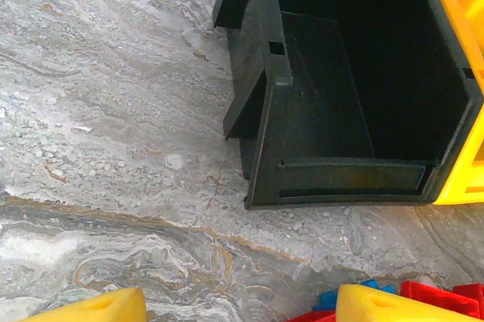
Q: For the gripper to distance itself from the red lego at <417, 291>, does it need to move left or right?
A: left
Q: I'm trying to figure out which is closer to the gripper's fingertips, the black bin at <357, 103> or the blue lego at <328, 298>. Which is it?
A: the blue lego
Q: In the image, is the black bin at <357, 103> up or down from the red lego at <417, 291>?
A: up
